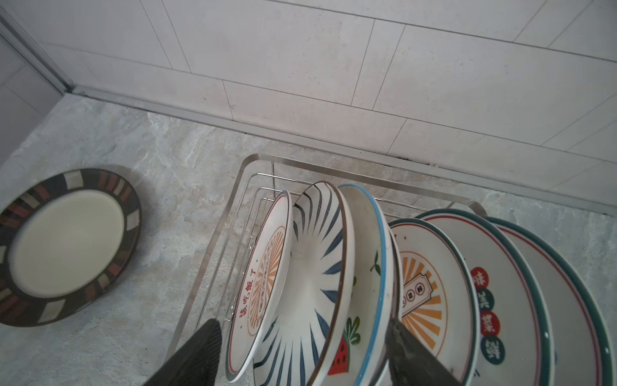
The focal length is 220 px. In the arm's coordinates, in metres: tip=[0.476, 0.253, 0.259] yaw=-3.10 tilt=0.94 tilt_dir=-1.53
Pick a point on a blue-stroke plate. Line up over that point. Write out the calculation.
Blue-stroke plate: pixel (317, 267)
Where the gripper would land: (294, 329)
Error right in the picture ~ 0.020 m
Error up in the picture ~ 0.046 m
Picture right, in the arm's axes = (cos(yaw), sin(yaw)) = (cos(-3.10), sin(-3.10)) = (-0.999, -0.042)
Picture up, in the arm's axes = (-sin(yaw), cos(yaw)) = (0.042, -0.999)
Move = error right * picture right + error up * picture up = 0.020 * (-0.999, -0.042) + 0.046 * (0.042, -0.999) = (-0.018, -0.047) m
Goal = tip + move = (0.476, 0.253) + (-0.018, -0.047) = (0.458, 0.206) m
Length of the move = sqrt((-0.018)**2 + (-0.047)**2) = 0.050 m
Lined up before the move (within 0.02 m)? 0.050 >= 0.02, so no
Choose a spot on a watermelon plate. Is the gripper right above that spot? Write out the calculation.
Watermelon plate: pixel (367, 267)
Where the gripper would land: (294, 329)
Error right in the picture ~ 0.052 m
Error up in the picture ~ 0.036 m
Picture right, in the arm's axes = (cos(yaw), sin(yaw)) = (cos(-3.10), sin(-3.10)) = (-0.999, -0.042)
Picture up, in the arm's axes = (-sin(yaw), cos(yaw)) = (0.042, -0.999)
Move = error right * picture right + error up * picture up = 0.052 * (-0.999, -0.042) + 0.036 * (0.042, -0.999) = (-0.050, -0.038) m
Goal = tip + move = (0.476, 0.253) + (-0.050, -0.038) = (0.426, 0.215) m
Length of the move = sqrt((-0.050)**2 + (-0.038)**2) = 0.063 m
Lined up (within 0.02 m)? 0.063 >= 0.02, so no
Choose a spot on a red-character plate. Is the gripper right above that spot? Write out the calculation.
Red-character plate: pixel (494, 301)
Where the gripper would land: (294, 329)
Error right in the picture ~ 0.156 m
Error up in the picture ~ 0.018 m
Picture right, in the arm's axes = (cos(yaw), sin(yaw)) = (cos(-3.10), sin(-3.10)) = (-0.999, -0.042)
Picture up, in the arm's axes = (-sin(yaw), cos(yaw)) = (0.042, -0.999)
Move = error right * picture right + error up * picture up = 0.156 * (-0.999, -0.042) + 0.018 * (0.042, -0.999) = (-0.155, -0.025) m
Goal = tip + move = (0.476, 0.253) + (-0.155, -0.025) = (0.321, 0.228) m
Length of the move = sqrt((-0.155)**2 + (-0.025)**2) = 0.157 m
Lined up (within 0.02 m)? 0.157 >= 0.02, so no
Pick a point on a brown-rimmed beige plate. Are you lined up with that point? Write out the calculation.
Brown-rimmed beige plate: pixel (67, 243)
Where the gripper would land: (294, 329)
Error right in the picture ~ -0.355 m
Error up in the picture ~ 0.114 m
Picture right, in the arm's axes = (cos(yaw), sin(yaw)) = (cos(-3.10), sin(-3.10)) = (-0.999, -0.042)
Picture up, in the arm's axes = (-sin(yaw), cos(yaw)) = (0.042, -0.999)
Move = error right * picture right + error up * picture up = -0.355 * (-0.999, -0.042) + 0.114 * (0.042, -0.999) = (0.359, -0.099) m
Goal = tip + move = (0.476, 0.253) + (0.359, -0.099) = (0.835, 0.154) m
Length of the move = sqrt(0.359**2 + (-0.099)**2) = 0.372 m
Lined up (within 0.02 m)? 0.372 >= 0.02, so no
